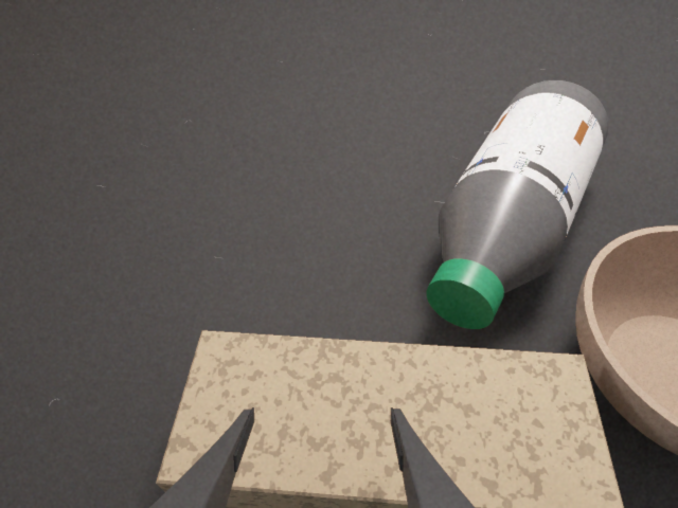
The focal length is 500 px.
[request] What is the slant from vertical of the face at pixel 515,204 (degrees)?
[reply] 60
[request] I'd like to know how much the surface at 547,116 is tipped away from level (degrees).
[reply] 4
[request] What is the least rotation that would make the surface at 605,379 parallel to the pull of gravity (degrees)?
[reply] 10
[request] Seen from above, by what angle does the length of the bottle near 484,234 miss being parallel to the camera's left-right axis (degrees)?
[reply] 59
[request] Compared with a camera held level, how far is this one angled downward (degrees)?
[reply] 50
